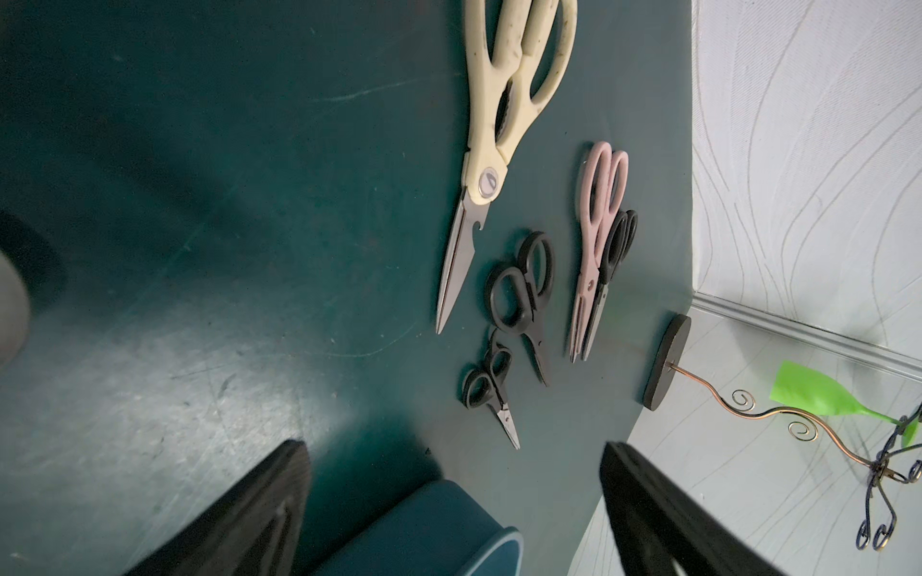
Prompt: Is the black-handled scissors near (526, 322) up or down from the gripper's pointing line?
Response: down

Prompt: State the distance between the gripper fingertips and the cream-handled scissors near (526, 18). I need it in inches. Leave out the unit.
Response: 7.4

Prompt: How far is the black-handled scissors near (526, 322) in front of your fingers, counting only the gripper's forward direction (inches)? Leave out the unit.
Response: 5.7

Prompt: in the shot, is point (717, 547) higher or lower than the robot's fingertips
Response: lower

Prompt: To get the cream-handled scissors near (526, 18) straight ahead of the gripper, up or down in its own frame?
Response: up

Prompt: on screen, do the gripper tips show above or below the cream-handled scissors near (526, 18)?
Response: below

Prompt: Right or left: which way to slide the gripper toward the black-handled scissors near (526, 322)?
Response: right

